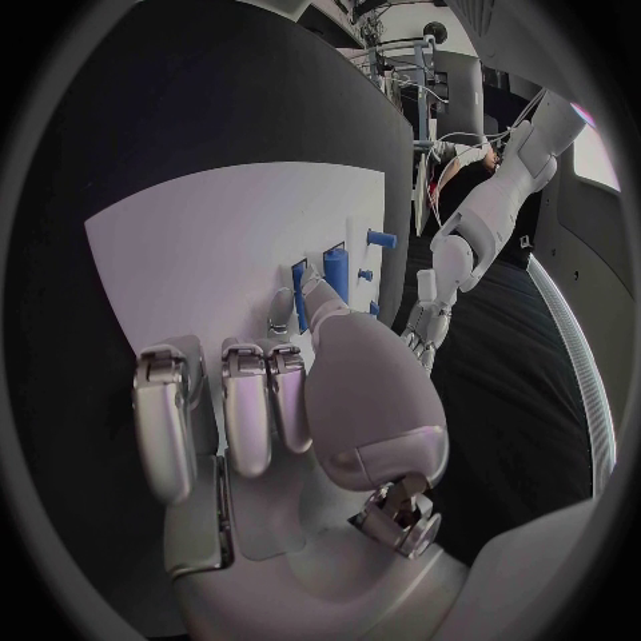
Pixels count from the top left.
nearer the camera, the spot at (x=371, y=172) or the spot at (x=221, y=192) ... The spot at (x=221, y=192)
estimated depth of the spot at (x=212, y=343) ... 10.6cm
3D dist the spot at (x=186, y=307) to the spot at (x=221, y=192) ... 5.8cm
the spot at (x=186, y=307) vs the spot at (x=262, y=214) nearer ... The spot at (x=186, y=307)
farther target (the spot at (x=230, y=245), the spot at (x=259, y=326)) ... The spot at (x=259, y=326)
